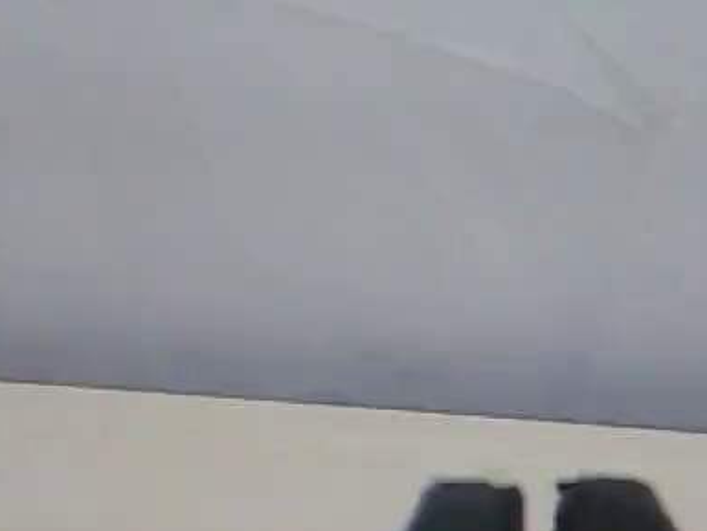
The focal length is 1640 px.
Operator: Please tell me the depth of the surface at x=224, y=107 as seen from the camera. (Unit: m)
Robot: 0.714
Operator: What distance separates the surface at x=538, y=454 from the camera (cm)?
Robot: 69.1
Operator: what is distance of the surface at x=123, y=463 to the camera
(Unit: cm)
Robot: 66.4
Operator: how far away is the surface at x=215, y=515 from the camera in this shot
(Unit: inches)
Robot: 24.5
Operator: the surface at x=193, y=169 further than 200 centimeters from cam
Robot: no
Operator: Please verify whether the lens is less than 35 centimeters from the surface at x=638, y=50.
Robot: no
